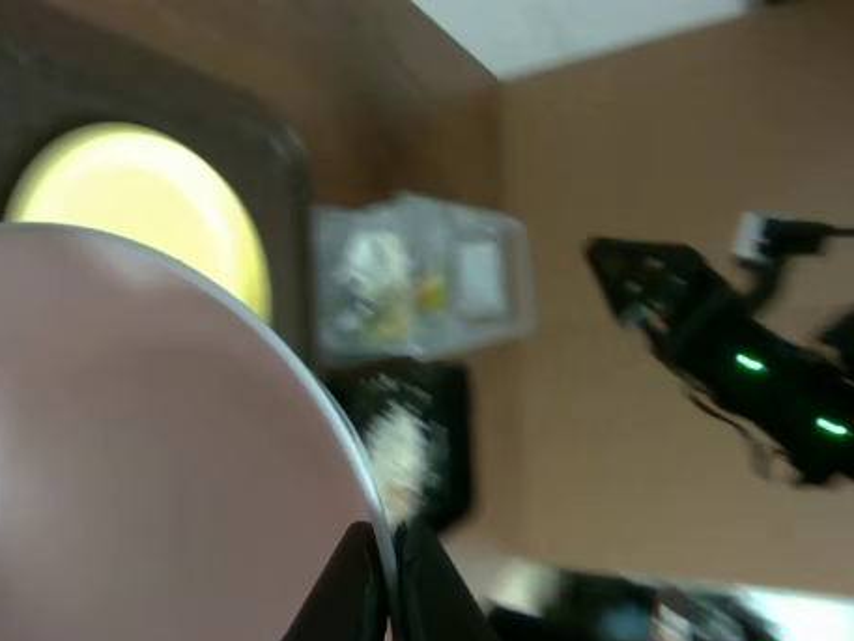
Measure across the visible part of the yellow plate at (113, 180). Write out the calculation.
Actual size: about 15.2 cm
Edges: (37, 158), (259, 245)
Apparent size = sqrt((259 - 37)^2 + (245 - 158)^2) = 238 px
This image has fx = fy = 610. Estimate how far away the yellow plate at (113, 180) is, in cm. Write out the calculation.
Depth = focal length * actual size / apparent size = 610 * 15.2 / 238 = 39.0 cm
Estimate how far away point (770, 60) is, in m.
0.796
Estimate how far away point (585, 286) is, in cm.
94.4
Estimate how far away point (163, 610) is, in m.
0.121
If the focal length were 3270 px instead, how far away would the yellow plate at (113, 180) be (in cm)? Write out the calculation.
Depth = focal length * actual size / apparent size = 3270 * 15.2 / 238 = 208.8 cm
